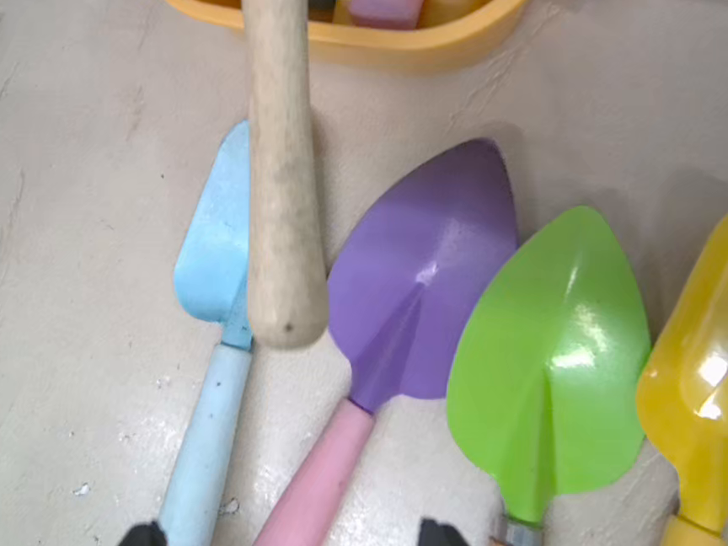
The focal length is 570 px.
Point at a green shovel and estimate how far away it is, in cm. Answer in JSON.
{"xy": [554, 347], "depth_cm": 22.5}
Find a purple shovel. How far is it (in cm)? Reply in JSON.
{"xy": [430, 246], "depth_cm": 24.0}
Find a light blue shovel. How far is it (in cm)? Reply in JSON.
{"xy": [211, 267], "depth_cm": 27.0}
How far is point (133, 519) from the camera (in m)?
0.281
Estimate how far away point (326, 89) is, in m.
0.267
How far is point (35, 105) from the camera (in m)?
0.320
